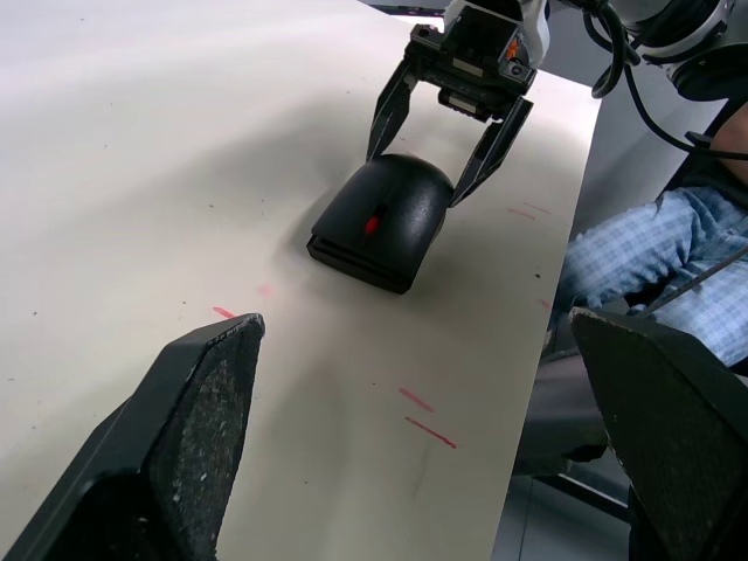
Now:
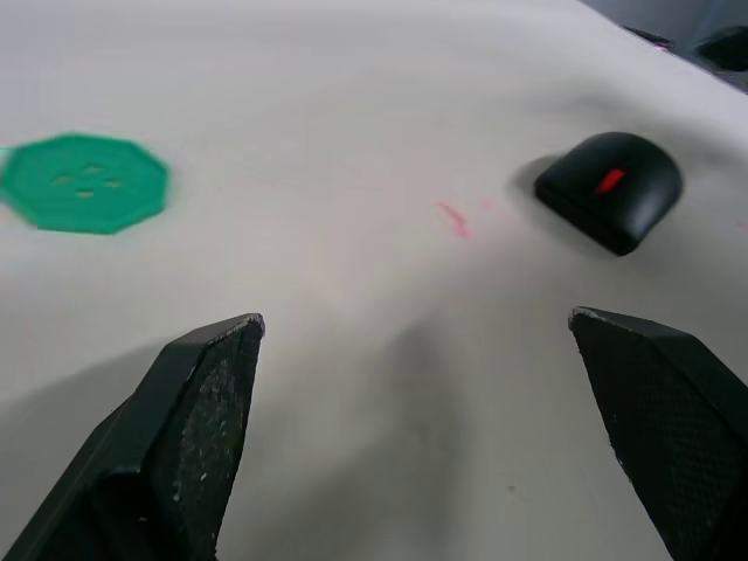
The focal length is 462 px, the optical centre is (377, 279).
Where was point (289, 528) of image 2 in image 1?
out of view
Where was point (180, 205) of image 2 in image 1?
out of view
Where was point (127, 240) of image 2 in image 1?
out of view
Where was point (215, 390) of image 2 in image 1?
on the gripper
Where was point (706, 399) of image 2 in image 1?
on the gripper
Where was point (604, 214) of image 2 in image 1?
[376, 259]
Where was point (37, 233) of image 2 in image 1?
out of view
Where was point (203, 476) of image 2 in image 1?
on the gripper
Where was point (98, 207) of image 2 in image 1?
out of view
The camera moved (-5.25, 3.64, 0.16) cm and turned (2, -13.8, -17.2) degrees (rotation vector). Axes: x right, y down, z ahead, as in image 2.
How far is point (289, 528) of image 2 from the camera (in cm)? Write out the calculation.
In image 1: out of view, so can't triangulate
Depth ≈ 9.2 cm
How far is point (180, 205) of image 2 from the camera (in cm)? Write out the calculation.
In image 1: out of view, so can't triangulate
Depth ≈ 16.0 cm
